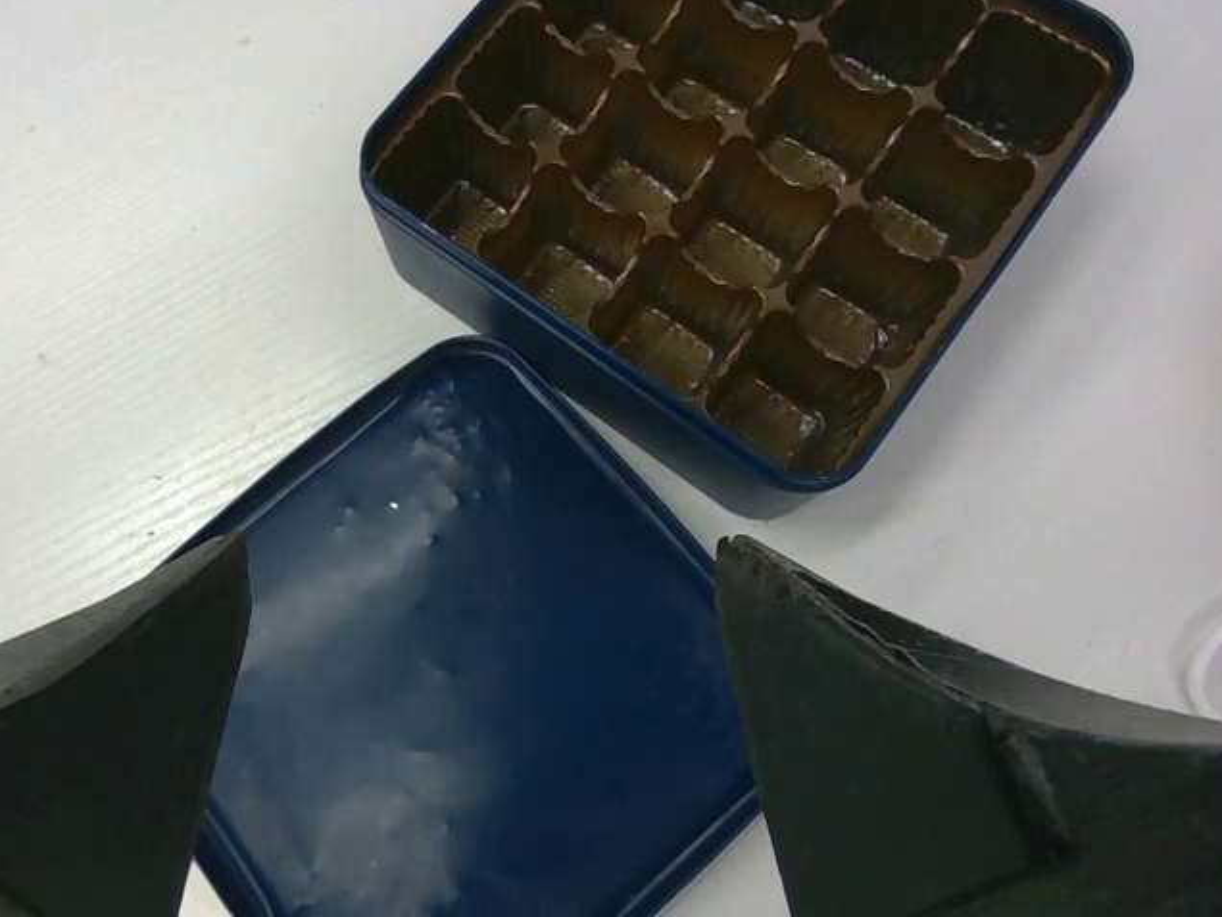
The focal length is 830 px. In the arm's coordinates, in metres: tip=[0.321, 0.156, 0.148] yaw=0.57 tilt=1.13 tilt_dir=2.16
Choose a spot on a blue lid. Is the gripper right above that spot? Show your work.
Blue lid: pixel (483, 752)
Going straight down, the gripper lands at: (504, 603)
Offset right in the picture ≈ -0.007 m
Offset up in the picture ≈ -0.048 m
Picture right, in the arm's axes = (cos(yaw), sin(yaw)) = (cos(0.57), sin(0.57)) = (0.842, 0.540)
Picture up, in the arm's axes = (-sin(yaw), cos(yaw)) = (-0.540, 0.842)
Move = offset right × picture right + offset up × picture up = -0.007 × (0.842, 0.540) + (-0.048) × (-0.540, 0.842) = (0.020, -0.044) m
Target = tip + move = (0.321, 0.156) + (0.020, -0.044) = (0.341, 0.112) m
Distance to move = √(0.020² + (-0.044)²) = 0.048 m
Lined up (within 0.02 m)? 0.048 ≥ 0.02, so no
